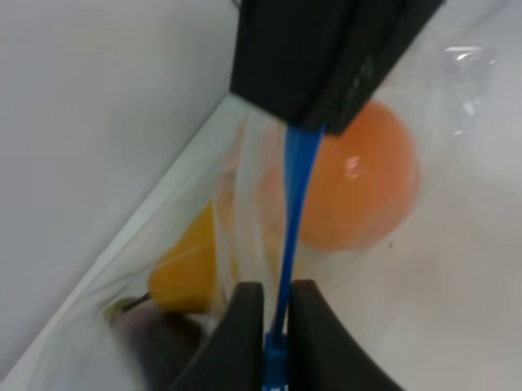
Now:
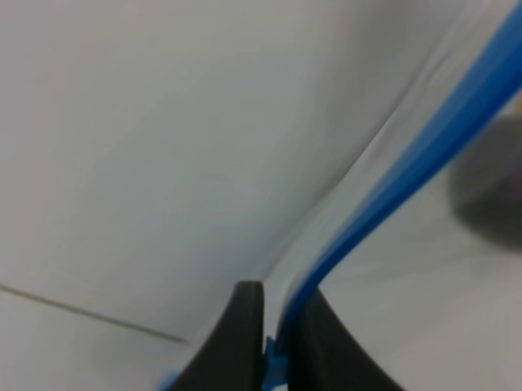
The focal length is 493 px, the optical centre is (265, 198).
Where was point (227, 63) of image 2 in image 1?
out of view
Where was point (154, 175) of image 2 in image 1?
out of view
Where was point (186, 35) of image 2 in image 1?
out of view
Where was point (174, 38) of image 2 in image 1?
out of view
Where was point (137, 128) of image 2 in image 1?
out of view
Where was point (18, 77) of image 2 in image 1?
out of view
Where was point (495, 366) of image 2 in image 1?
out of view
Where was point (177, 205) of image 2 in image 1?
out of view
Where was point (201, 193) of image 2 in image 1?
out of view
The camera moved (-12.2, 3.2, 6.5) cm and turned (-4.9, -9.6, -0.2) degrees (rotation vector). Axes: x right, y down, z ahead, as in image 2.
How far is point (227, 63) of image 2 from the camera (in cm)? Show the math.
Match in image 1: out of view, so can't triangulate
Depth by eye ≈ 33.4 cm
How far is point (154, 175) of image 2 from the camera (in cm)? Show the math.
Match in image 1: out of view, so can't triangulate
Depth by eye ≈ 34.7 cm
